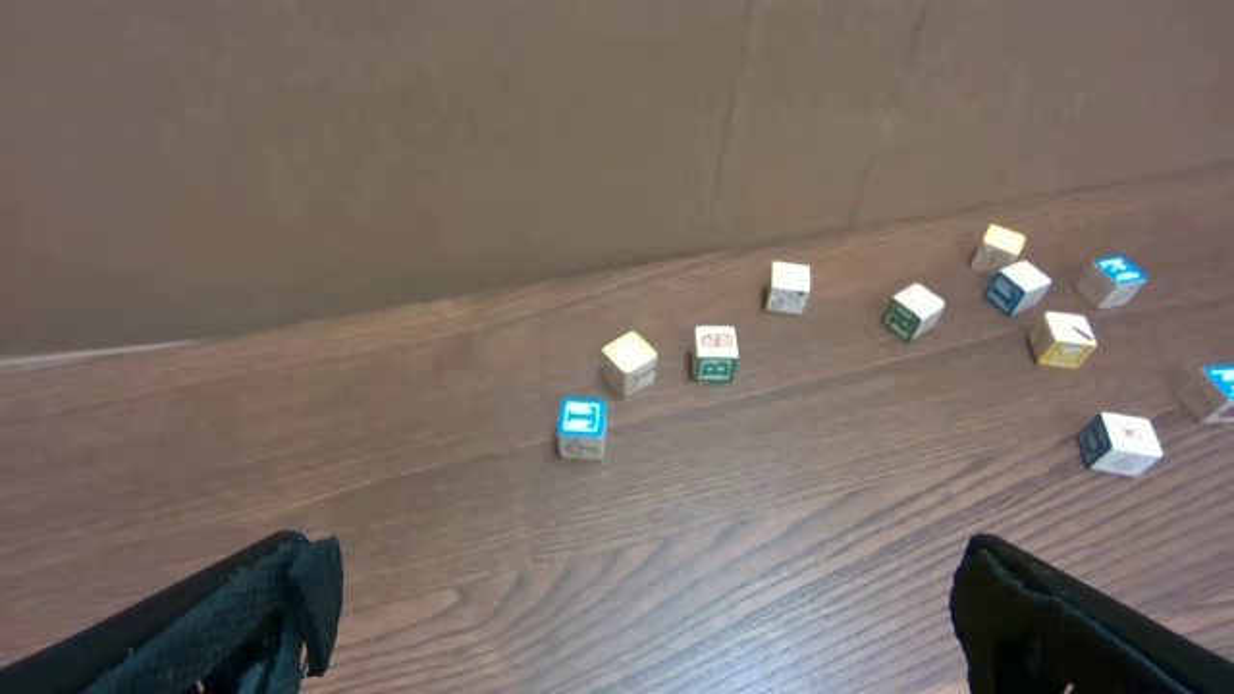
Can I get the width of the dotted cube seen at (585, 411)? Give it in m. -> 0.032 meters
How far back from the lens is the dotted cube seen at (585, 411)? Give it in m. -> 0.422 meters
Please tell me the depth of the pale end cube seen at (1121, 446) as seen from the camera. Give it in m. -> 0.409 meters
